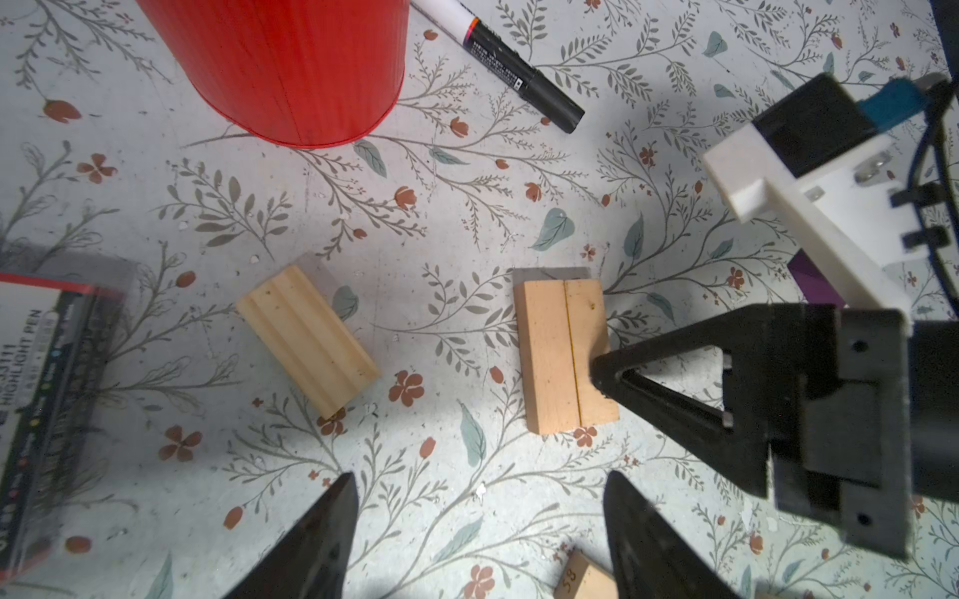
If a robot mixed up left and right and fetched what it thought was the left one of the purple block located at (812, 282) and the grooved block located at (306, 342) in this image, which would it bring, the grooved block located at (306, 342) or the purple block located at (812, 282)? The purple block
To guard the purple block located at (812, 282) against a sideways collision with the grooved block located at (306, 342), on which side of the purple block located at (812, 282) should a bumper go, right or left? Left
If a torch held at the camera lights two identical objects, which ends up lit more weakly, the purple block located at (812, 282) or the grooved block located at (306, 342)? The purple block
